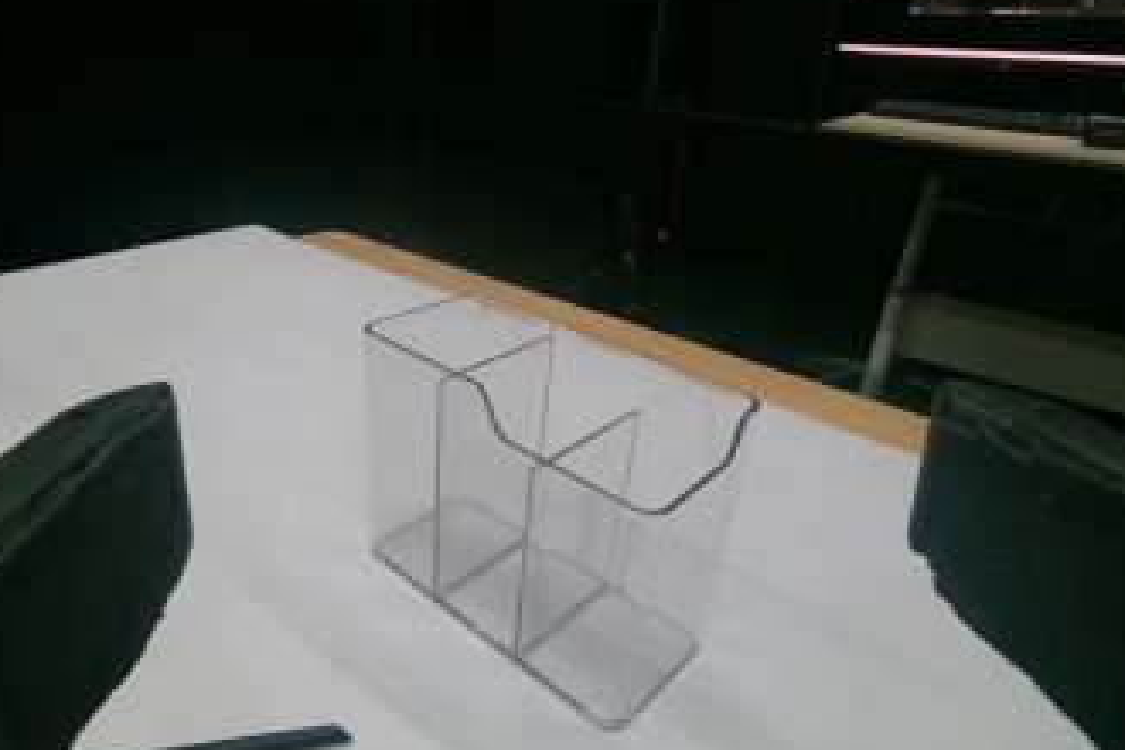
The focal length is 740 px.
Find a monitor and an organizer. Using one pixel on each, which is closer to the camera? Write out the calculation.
Monitor: pixel (1000, 8), depth ≈ 131.0 cm
Organizer: pixel (523, 417), depth ≈ 28.5 cm
Comparison: 28.5 < 131.0
Closer to the camera: organizer
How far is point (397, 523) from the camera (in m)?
0.290
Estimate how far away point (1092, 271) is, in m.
1.547
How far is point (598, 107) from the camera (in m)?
1.289
